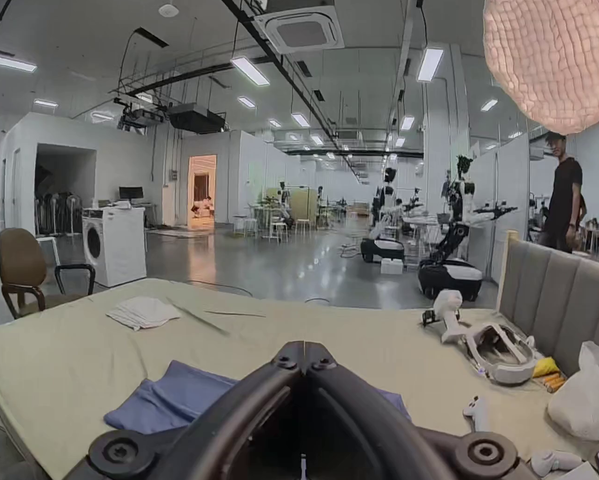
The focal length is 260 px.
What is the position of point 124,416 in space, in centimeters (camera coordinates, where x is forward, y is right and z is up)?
(42.7, -39.6, -40.2)

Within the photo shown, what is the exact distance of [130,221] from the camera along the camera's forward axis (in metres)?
2.580

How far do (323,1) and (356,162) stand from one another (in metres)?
5.606

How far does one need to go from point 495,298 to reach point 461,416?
2.628 m

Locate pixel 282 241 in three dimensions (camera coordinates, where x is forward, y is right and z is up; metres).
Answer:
(6.072, -0.381, -0.034)

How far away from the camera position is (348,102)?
8.095m

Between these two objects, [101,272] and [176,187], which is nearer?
[101,272]

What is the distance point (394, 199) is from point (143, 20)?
22.421ft

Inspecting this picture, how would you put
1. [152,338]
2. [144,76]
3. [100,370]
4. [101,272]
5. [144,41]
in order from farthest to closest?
1. [144,76]
2. [144,41]
3. [101,272]
4. [152,338]
5. [100,370]

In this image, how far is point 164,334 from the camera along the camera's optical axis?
836 millimetres

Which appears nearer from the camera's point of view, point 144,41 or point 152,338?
point 152,338

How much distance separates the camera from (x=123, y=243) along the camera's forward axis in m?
2.517

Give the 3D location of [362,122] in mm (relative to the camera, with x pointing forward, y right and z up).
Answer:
(8224, 2114, 3970)

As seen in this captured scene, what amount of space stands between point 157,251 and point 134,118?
477.0cm

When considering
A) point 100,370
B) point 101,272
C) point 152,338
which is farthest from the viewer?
point 101,272

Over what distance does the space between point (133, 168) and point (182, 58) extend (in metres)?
3.594

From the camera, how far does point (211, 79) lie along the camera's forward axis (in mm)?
6814

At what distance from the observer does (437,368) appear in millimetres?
676

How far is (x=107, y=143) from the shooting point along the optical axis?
601.3 centimetres

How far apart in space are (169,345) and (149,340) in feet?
0.279

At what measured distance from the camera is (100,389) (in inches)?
19.17

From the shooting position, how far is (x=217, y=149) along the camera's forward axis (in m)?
7.453
